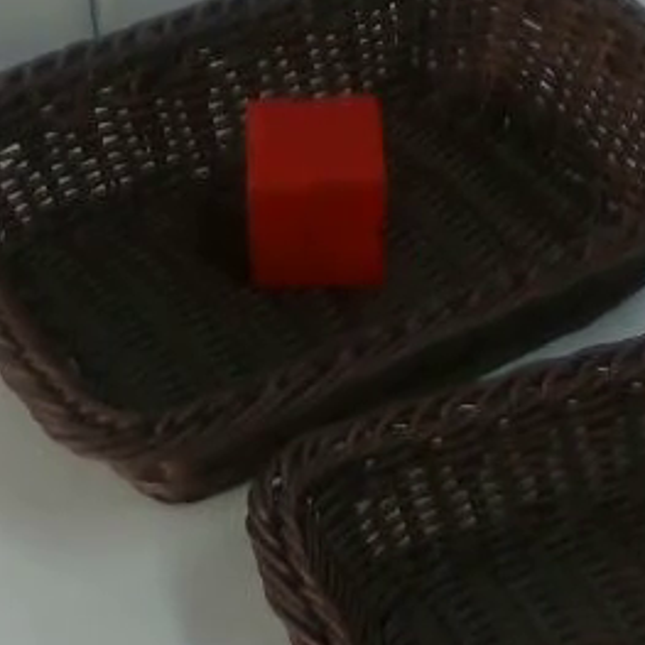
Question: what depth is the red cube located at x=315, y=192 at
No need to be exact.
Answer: 53 centimetres, roughly.

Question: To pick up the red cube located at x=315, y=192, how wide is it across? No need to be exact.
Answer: It's about 5 centimetres across.

